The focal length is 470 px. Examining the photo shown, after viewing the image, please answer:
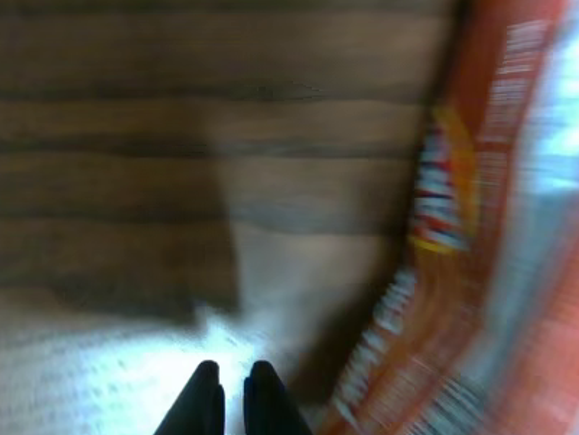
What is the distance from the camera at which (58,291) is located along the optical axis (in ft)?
0.310

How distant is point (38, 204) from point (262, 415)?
0.059 metres

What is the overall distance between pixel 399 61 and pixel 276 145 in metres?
0.032

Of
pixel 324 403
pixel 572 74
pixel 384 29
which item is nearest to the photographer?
pixel 572 74

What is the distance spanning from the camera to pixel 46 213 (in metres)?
0.089

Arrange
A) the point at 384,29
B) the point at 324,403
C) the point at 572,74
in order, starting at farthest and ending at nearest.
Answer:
1. the point at 324,403
2. the point at 384,29
3. the point at 572,74

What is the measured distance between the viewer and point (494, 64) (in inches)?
3.33

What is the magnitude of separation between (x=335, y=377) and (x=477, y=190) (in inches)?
2.48

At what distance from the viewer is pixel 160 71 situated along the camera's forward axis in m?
0.089

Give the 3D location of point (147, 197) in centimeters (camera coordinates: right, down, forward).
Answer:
(-2.9, -0.4, 9.5)

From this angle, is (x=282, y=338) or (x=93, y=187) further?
(x=282, y=338)

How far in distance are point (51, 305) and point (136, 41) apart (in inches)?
2.26

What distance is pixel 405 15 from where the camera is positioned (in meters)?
0.101

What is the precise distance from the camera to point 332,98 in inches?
3.99

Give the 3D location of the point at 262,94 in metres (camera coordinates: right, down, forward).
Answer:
(-0.006, -0.025, 0.096)

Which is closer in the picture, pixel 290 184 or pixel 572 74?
pixel 572 74

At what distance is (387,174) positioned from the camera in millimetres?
111

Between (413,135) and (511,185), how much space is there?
0.111 feet

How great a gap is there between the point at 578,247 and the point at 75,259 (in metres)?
0.090

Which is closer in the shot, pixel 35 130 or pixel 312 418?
pixel 35 130

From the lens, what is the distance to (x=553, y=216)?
0.250 ft

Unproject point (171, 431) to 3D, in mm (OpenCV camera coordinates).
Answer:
(-16, 30, 63)

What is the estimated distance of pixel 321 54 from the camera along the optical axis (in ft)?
0.321
